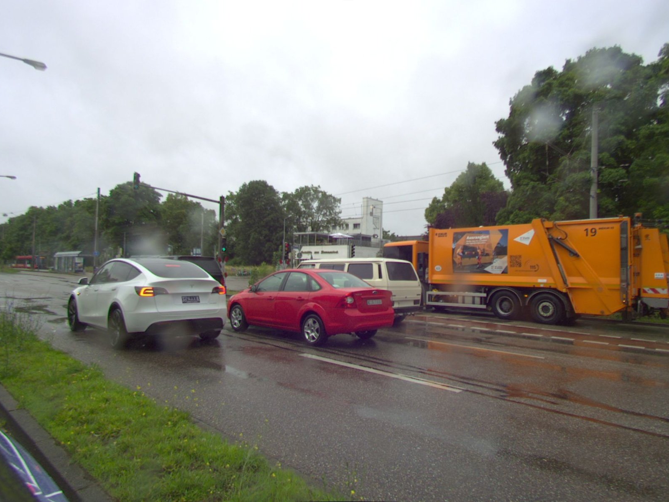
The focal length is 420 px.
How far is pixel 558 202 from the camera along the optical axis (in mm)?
25560

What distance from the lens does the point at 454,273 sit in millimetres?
15426

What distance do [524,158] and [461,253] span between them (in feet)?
59.1

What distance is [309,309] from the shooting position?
8.17 m

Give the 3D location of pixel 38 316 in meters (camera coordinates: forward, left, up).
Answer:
(7.19, 4.95, -1.07)

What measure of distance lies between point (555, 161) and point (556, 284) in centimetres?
1965

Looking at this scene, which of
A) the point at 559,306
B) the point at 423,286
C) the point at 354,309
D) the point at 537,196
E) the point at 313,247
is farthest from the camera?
the point at 313,247

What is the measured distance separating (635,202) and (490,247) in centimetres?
1915

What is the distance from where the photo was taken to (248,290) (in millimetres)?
9763

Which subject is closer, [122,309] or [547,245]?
[122,309]

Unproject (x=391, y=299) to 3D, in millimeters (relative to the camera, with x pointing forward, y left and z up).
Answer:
(8046, -1111, -911)

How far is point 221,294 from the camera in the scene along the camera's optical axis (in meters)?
7.66

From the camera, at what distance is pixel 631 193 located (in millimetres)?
29901

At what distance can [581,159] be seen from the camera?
25229 millimetres

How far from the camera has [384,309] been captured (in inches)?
319

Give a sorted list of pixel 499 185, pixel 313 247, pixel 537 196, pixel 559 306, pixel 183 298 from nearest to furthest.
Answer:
pixel 183 298, pixel 559 306, pixel 537 196, pixel 499 185, pixel 313 247

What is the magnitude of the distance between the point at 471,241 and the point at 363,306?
8.59 m

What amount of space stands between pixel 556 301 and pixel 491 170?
169ft

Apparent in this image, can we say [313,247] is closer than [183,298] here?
No

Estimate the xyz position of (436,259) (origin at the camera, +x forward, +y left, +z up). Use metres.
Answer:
(15.97, -3.96, -0.31)

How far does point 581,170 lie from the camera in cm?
2506

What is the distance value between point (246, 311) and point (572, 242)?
9996mm

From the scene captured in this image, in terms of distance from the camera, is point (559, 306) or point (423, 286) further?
point (559, 306)
